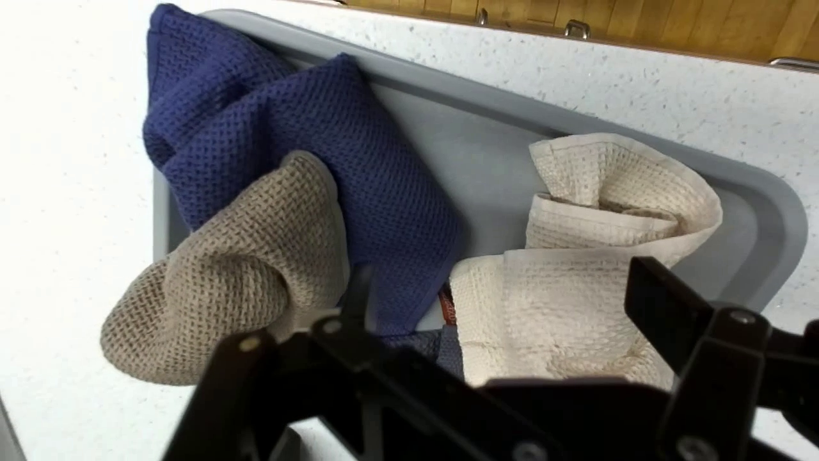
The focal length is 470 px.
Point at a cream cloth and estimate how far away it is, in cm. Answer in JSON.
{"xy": [516, 325], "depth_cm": 27.9}
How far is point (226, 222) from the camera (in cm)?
24.5
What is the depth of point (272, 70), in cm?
25.4
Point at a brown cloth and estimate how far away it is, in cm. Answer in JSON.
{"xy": [257, 269], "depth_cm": 26.6}
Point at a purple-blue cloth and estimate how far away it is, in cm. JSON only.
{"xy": [240, 109], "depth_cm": 23.4}
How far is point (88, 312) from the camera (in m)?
0.403
